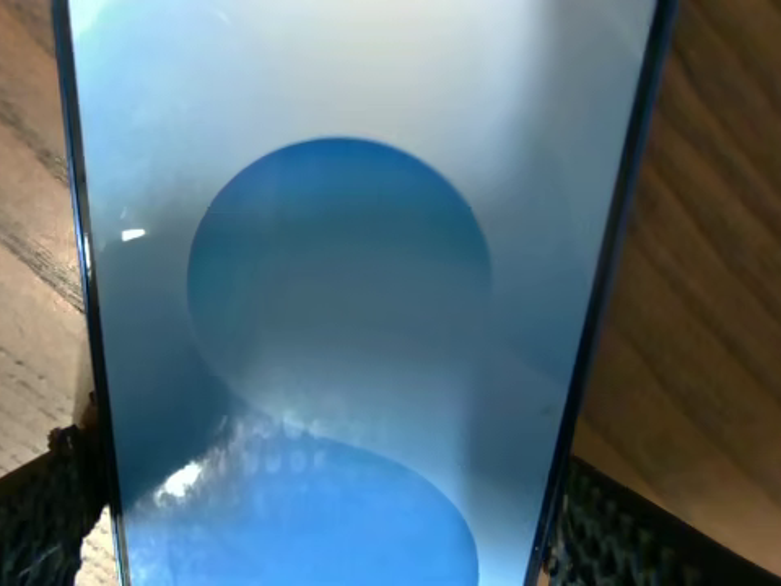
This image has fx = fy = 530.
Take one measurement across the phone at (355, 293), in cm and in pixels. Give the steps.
Real span: about 8.1 cm
Edge pixels: (85, 293), (606, 293)
Apparent span = 606 - 85 = 521 px
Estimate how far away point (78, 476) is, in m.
0.10
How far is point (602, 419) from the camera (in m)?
0.09
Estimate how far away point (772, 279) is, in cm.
8.2
